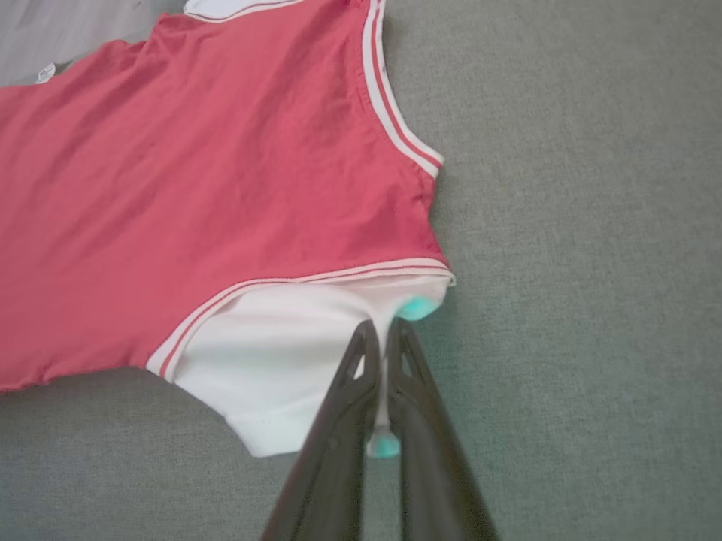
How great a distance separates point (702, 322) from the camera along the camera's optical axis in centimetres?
16.6

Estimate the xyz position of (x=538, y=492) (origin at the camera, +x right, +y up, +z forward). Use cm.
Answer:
(8.4, -10.5, 16.1)

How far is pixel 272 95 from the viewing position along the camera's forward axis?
261 millimetres

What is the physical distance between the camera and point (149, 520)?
7.85 inches

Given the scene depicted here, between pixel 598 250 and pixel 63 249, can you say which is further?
pixel 63 249

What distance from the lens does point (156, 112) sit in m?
0.300

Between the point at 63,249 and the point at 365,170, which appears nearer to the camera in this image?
the point at 365,170

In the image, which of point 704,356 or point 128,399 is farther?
point 128,399

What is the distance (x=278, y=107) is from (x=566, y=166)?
0.185m

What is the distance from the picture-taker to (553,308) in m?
0.183

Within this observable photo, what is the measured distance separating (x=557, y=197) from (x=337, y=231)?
4.82 inches

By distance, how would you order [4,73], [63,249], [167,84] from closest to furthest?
[63,249], [167,84], [4,73]

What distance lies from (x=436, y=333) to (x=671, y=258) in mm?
125

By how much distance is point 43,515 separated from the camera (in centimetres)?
21.5

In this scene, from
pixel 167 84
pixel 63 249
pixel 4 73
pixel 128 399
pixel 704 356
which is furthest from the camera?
pixel 4 73

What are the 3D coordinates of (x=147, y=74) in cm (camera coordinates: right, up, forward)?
(-17.6, 16.2, 32.1)

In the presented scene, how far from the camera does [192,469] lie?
201mm

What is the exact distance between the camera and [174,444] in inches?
8.13

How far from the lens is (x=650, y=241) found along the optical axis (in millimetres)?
183

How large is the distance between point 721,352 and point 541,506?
113 mm

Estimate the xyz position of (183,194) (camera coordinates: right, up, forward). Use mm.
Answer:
(-117, 50, 254)

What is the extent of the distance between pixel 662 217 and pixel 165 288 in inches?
11.07

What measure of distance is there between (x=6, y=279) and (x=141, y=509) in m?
0.198
